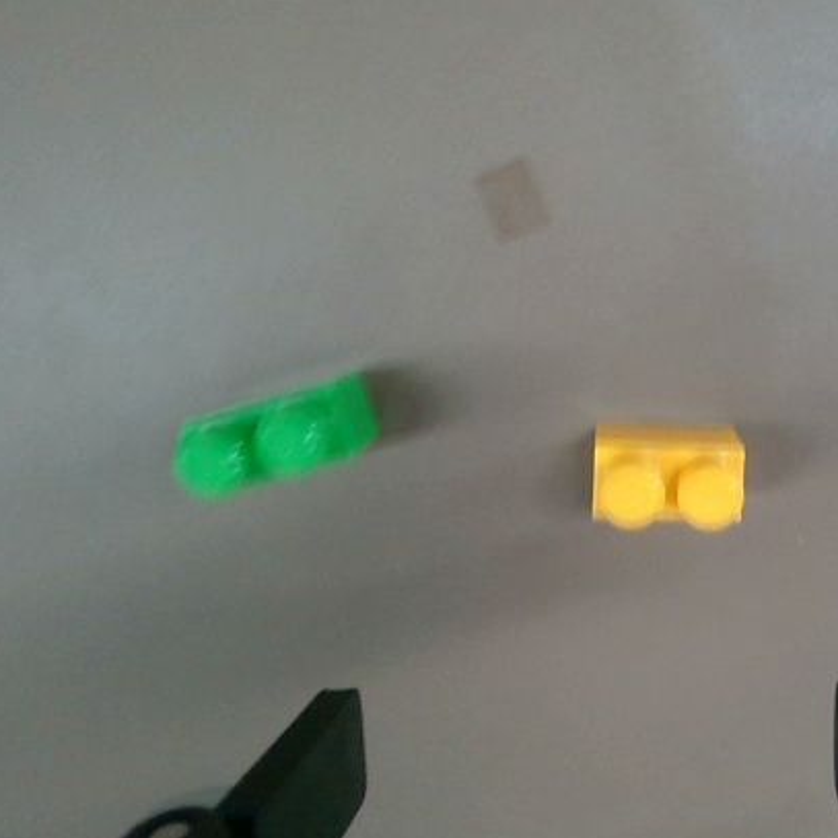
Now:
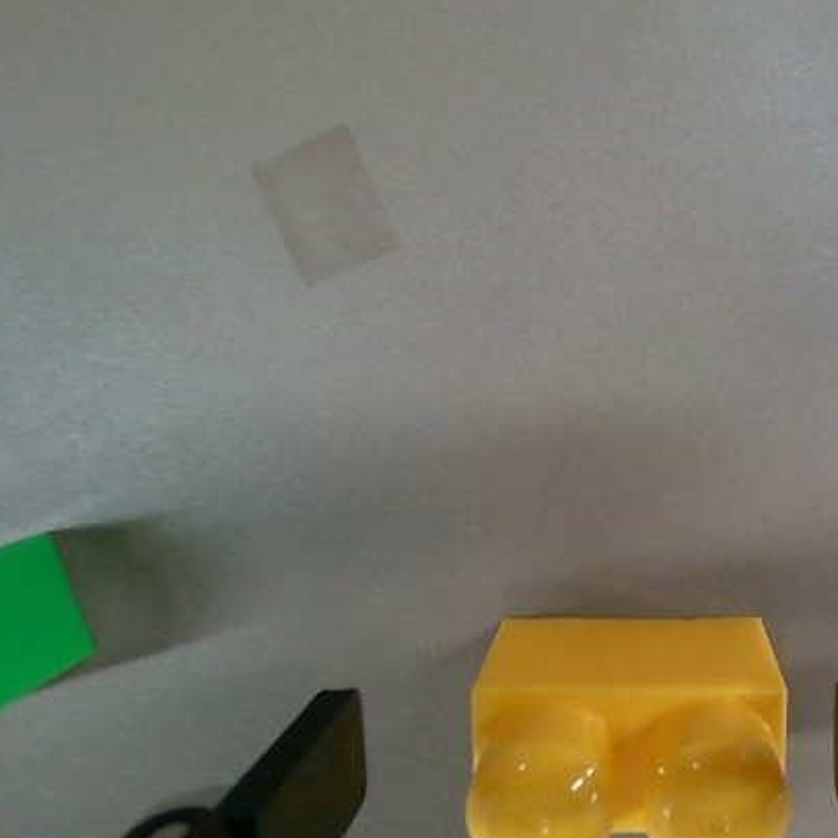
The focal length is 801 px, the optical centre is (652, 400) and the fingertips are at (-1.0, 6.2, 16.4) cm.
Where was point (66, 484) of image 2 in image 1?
[366, 346]
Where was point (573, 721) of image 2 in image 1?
[642, 461]
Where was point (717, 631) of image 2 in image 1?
[711, 430]
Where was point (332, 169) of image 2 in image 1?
[515, 181]
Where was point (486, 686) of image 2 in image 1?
[600, 446]
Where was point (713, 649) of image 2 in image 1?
[709, 435]
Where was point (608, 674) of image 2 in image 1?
[657, 444]
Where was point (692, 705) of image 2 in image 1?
[699, 456]
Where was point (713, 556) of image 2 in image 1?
[710, 394]
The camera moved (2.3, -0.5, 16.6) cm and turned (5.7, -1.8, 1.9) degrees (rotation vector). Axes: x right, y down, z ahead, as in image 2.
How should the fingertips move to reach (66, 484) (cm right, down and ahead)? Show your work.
Same point in image 1: (366, 346)
Lens distortion: small
Corrected for the turn = (366, 346) rotated by (-5.7, 1.8, -1.9) degrees = (394, 435)
Disparity in x = 394 - 66 = 328 px
Pixels from centre = 394 - 652 = -258 px
Depth = (focal length · move right - pixels from centre · move ahead) / disparity = (801 · 2.3 - (-258) · 16.6) / 328 = (1842.3 - (-4282.8)) / 328 = 6125.1 / 328 = 18.7 cm
Right of the camera ≈ -13.9 cm
Down from the camera ≈ 2.0 cm
Offset = (right, down, depth) - fingertips = (-13.9, 2.0, 18.7) - (-1.0, 6.2, 16.4) = (-12.9, -4.2, 2.3) cm
Between the fingers? no
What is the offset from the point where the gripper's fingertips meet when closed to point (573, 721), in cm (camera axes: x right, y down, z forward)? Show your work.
Same point in image 1: (642, 461)
Lens distortion: small
Corrected for the turn = (642, 461) rotated by (-5.7, 1.8, -1.9) degrees = (671, 542)
Disparity in y = 542 - 721 = -179 px
Pixels from centre = 542 - 400 = 142 px
Depth = (focal length · move down - pixels from centre · move ahead) / disparity = (801 · (-0.5) - 142 · 16.6) / (-179) = (-400.5 - 2357.2) / (-179) = -2757.7 / (-179) = 15.4 cm
Right of the camera = (x - centre x) · depth / focal length = (573 - 652) · 15.4 / 801 = -1.5 cm
Down from the camera = (y - centre y) · depth / focal length = (721 - 400) · 15.4 / 801 = 6.2 cm
Offset = (right, down, depth) - fingertips = (-1.5, 6.2, 15.4) - (-1.0, 6.2, 16.4) = (-0.5, 0.0, -1.0) cm
Between the fingers? yes
